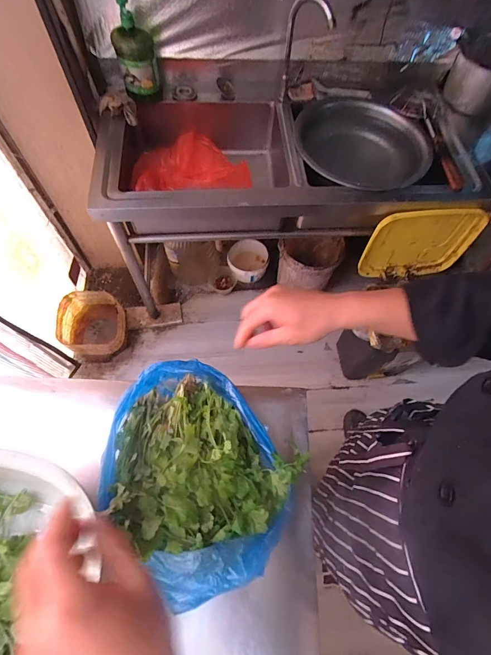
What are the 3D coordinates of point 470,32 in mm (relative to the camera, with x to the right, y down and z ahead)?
(863, -1135, 1249)

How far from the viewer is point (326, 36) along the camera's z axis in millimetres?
1060

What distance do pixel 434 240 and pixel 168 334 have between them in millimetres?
1178

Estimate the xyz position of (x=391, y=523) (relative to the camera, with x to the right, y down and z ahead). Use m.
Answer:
(0.176, 0.237, 0.408)

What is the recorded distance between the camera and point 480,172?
1086mm

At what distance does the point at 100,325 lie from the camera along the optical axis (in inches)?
59.80

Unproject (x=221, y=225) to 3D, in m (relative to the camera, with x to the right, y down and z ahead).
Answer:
(-0.077, -0.327, 1.062)

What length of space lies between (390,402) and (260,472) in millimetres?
1219

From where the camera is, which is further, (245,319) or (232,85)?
(232,85)

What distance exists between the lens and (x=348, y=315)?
41.3 cm

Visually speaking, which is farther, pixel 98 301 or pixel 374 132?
pixel 98 301

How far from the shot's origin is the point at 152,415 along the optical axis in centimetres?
52.7

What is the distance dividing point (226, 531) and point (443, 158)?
1240 millimetres

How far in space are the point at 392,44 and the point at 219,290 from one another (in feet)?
3.840

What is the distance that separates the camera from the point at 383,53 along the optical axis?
1.166 meters

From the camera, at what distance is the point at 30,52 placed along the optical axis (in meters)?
0.856

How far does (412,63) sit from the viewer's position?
1.193m

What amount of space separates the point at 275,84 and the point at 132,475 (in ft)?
4.007

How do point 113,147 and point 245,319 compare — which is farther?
point 113,147

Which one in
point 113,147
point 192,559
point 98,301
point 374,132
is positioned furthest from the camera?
point 98,301

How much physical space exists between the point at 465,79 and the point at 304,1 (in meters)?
0.707

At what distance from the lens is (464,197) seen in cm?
103.6

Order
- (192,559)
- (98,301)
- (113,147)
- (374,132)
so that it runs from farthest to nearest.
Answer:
(98,301) → (374,132) → (113,147) → (192,559)
